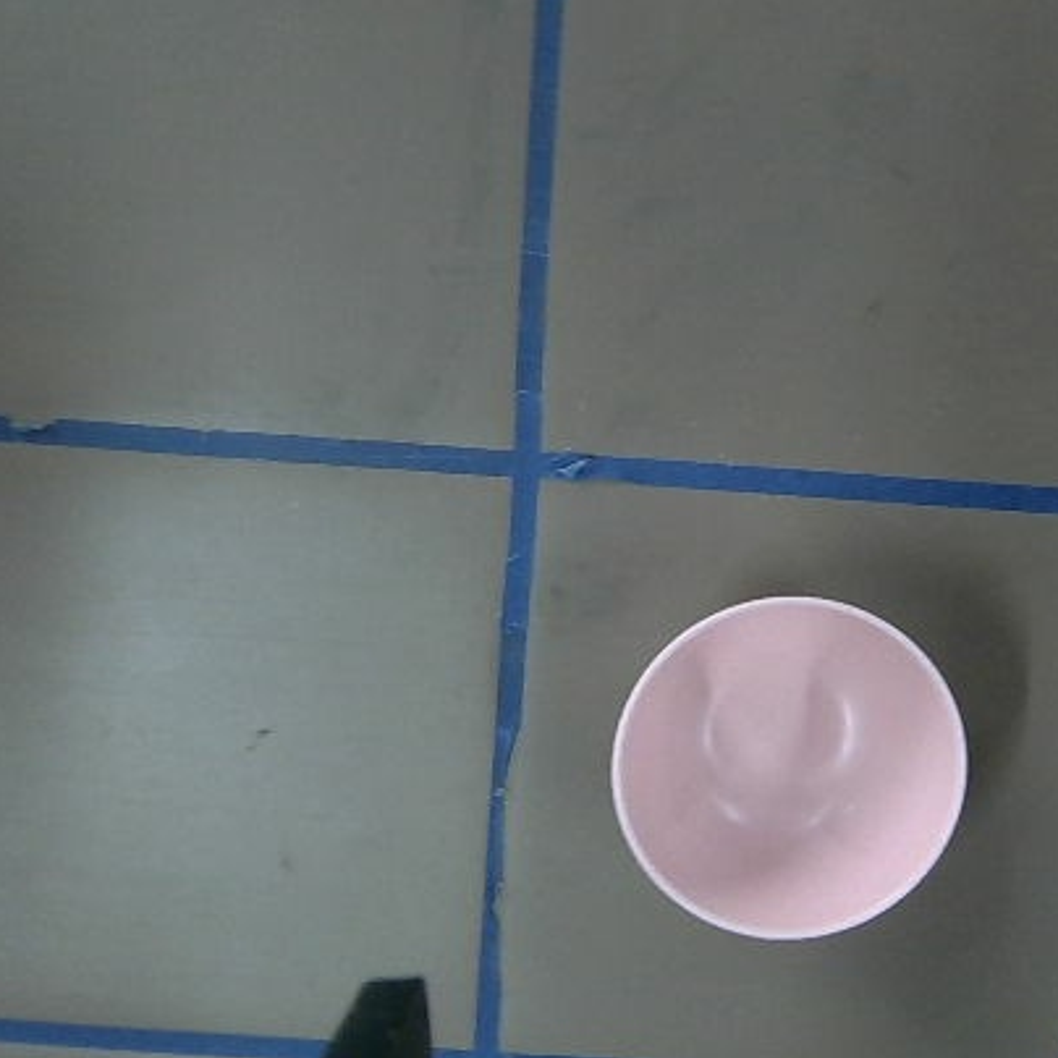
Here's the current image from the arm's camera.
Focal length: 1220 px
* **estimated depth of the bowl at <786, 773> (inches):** 18.3
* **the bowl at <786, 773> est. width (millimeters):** 119
